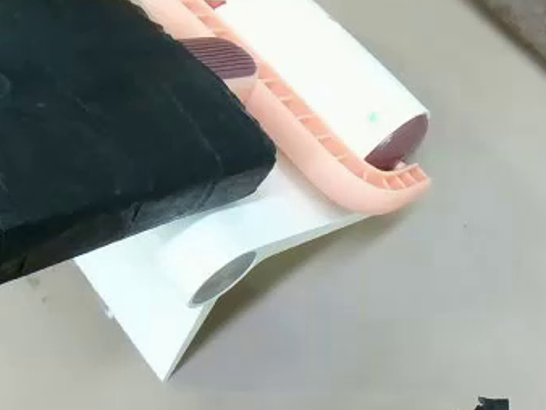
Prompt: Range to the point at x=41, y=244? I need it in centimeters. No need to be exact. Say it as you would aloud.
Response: Ten centimetres.

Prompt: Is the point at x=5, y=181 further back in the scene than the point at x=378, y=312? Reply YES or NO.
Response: NO.

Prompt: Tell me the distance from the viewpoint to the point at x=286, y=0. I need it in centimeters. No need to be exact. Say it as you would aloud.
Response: Twenty-one centimetres.

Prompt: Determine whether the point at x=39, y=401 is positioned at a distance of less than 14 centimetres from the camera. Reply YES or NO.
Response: NO.

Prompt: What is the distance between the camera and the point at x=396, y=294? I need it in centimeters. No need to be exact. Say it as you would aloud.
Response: Twenty-three centimetres.

